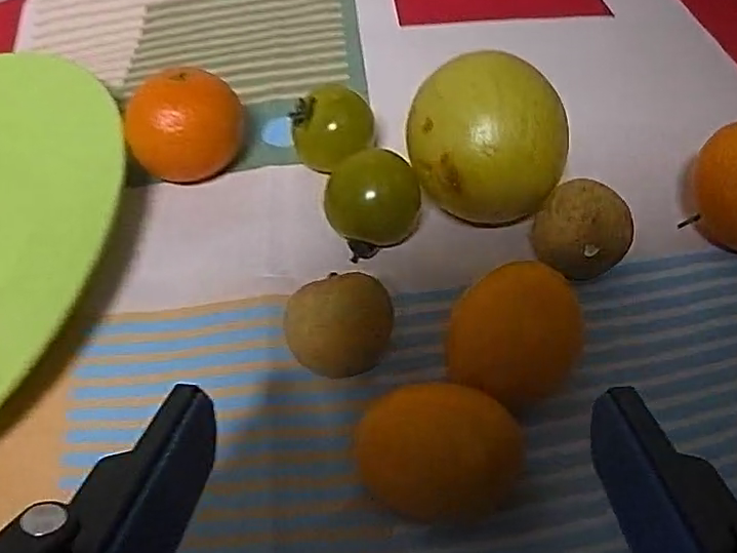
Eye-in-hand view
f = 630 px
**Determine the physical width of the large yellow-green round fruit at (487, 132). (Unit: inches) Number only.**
1.8

